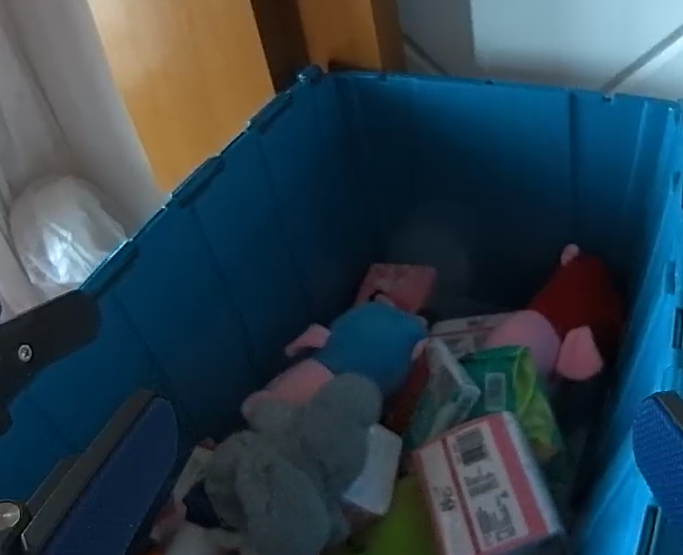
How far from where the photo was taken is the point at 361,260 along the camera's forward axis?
682 mm

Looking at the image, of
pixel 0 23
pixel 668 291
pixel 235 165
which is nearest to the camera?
pixel 668 291

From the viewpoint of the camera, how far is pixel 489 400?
1.479 feet

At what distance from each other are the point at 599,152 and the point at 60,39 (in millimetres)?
1114

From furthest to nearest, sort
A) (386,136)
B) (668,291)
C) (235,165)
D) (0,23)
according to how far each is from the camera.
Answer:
(0,23)
(386,136)
(235,165)
(668,291)

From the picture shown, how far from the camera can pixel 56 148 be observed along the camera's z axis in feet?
4.149

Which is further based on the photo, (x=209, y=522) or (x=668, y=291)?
(x=209, y=522)

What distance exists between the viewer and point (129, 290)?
410 mm

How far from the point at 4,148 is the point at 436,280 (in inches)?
42.79

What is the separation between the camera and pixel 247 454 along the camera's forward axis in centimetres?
38.6

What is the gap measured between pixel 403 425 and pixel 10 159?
1168mm

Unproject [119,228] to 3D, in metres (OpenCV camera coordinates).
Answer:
(-0.508, -0.103, 1.203)

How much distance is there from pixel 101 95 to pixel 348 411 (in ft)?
3.221

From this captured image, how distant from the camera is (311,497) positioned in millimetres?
367

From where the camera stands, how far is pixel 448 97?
533mm

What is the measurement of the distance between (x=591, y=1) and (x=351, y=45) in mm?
263

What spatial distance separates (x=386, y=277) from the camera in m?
0.677

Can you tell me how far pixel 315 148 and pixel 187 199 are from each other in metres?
0.175

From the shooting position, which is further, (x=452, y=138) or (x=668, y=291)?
(x=452, y=138)

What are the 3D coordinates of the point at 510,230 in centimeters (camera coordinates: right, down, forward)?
(18.5, -5.1, 59.6)

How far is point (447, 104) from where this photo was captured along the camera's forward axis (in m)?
0.540

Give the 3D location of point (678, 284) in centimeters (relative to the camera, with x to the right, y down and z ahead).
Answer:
(18.8, 0.7, 27.4)

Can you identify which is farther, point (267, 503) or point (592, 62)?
point (592, 62)
